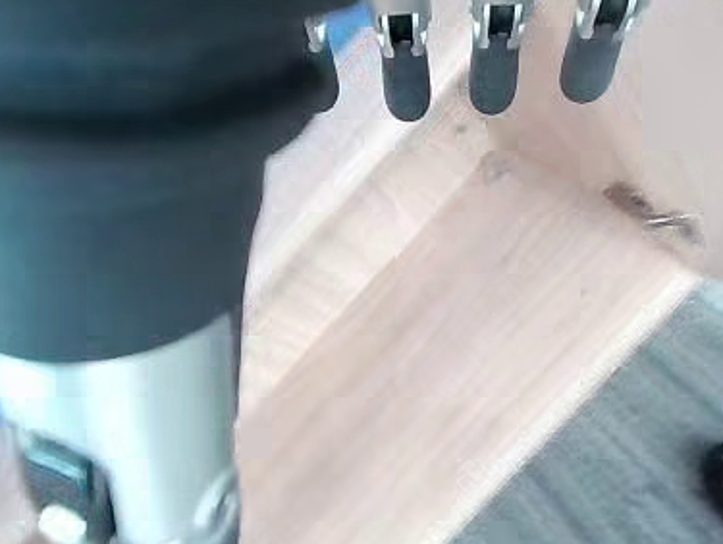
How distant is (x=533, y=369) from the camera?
551 millimetres

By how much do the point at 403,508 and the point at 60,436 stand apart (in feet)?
1.726

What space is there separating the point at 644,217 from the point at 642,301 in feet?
0.265

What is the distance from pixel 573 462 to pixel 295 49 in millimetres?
711

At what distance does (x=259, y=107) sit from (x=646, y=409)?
28.24 inches

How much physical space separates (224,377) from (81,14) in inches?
2.20

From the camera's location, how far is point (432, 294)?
0.632 meters

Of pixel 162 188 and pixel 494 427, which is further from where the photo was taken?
pixel 494 427

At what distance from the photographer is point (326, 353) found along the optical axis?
2.178 ft

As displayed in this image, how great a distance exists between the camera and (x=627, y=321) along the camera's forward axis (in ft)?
1.724

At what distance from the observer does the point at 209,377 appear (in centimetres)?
8.5

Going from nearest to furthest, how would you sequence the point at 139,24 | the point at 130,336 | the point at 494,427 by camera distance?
the point at 139,24
the point at 130,336
the point at 494,427

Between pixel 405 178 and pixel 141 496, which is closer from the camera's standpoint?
pixel 141 496

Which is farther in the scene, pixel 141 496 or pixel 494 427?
pixel 494 427

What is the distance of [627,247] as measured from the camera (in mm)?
548

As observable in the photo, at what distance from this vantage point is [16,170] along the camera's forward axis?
5.7cm

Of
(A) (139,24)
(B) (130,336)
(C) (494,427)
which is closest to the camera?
(A) (139,24)

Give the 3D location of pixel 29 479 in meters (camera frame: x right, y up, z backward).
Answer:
(-0.047, -0.029, -0.087)

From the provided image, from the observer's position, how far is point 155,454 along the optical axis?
0.274ft

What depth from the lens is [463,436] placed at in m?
0.561

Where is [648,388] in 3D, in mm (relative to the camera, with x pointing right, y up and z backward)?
(326, -132, -690)

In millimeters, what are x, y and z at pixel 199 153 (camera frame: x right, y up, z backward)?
(-17, 12, -63)

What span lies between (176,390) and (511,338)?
1.710 ft
